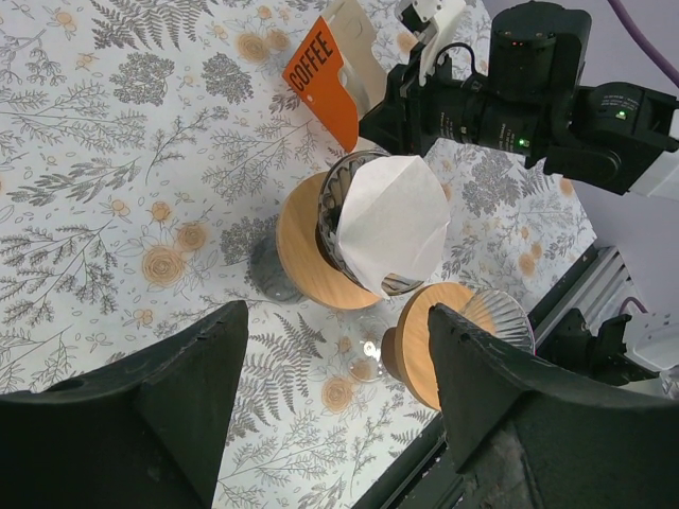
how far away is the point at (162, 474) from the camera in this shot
approximately 8.0 centimetres
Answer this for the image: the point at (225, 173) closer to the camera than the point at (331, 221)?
nope
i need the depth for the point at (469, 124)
approximately 38.3 centimetres
